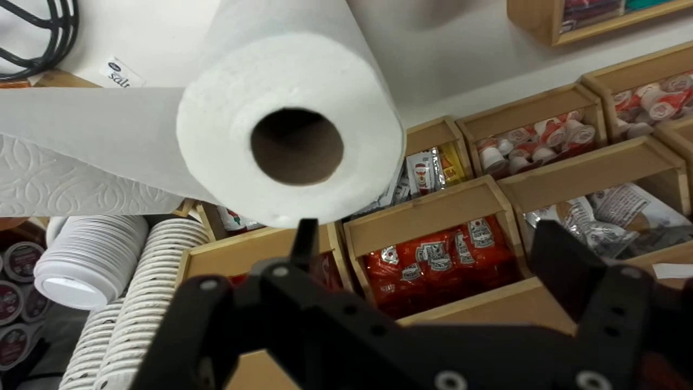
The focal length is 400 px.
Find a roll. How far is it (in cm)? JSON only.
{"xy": [289, 131], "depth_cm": 22.1}
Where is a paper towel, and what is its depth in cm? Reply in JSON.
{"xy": [51, 184], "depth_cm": 32.5}
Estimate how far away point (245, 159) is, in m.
0.184
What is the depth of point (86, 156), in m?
0.202
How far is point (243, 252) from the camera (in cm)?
40.0
